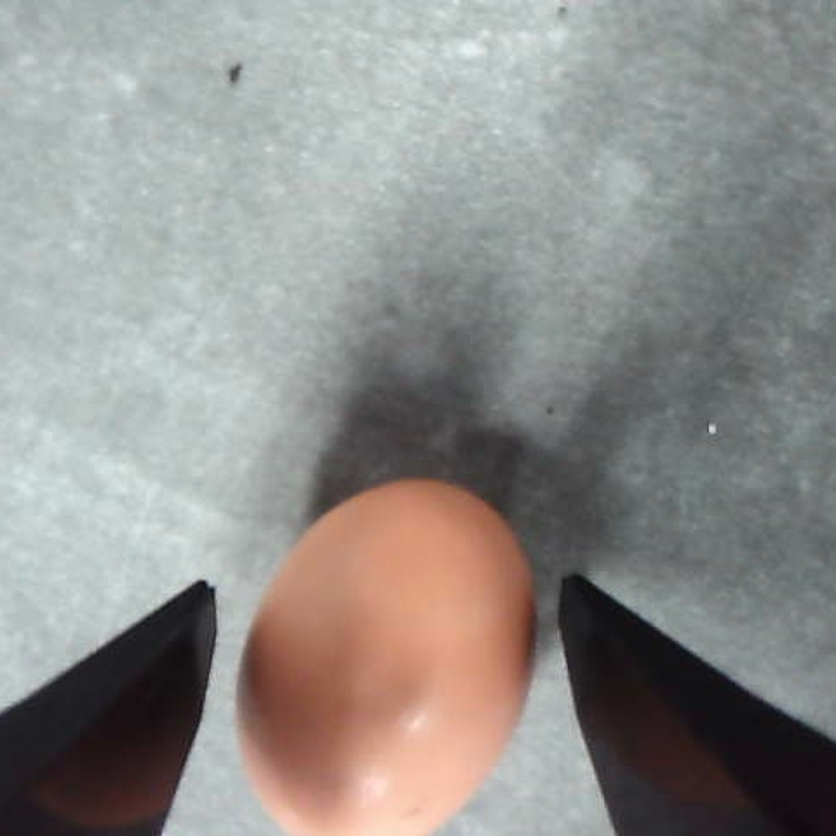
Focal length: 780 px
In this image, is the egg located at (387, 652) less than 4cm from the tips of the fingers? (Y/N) Y
